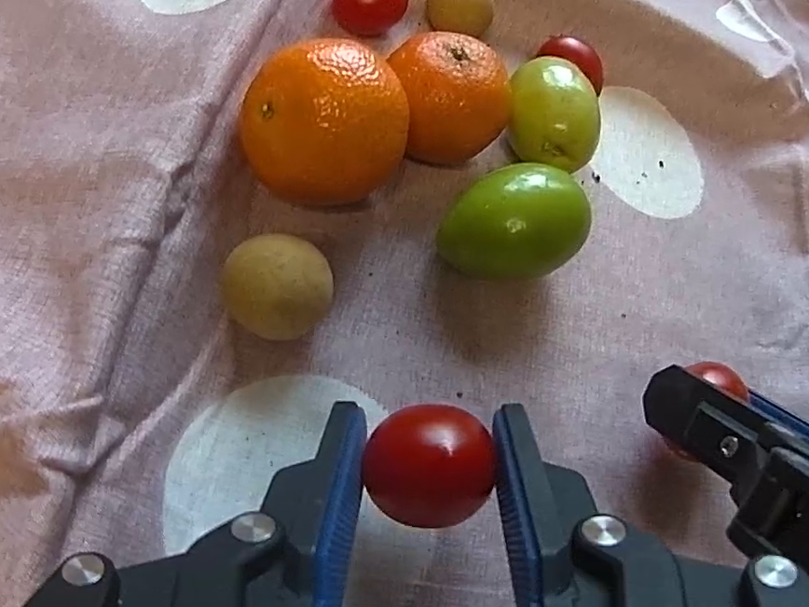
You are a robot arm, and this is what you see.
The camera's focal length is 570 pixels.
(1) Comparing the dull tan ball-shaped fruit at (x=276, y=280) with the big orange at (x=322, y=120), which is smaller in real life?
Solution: The dull tan ball-shaped fruit
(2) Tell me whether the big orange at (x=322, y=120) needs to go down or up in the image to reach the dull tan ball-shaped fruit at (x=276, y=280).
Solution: Down
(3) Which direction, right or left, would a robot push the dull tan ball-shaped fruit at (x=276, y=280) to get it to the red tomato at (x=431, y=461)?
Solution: Right
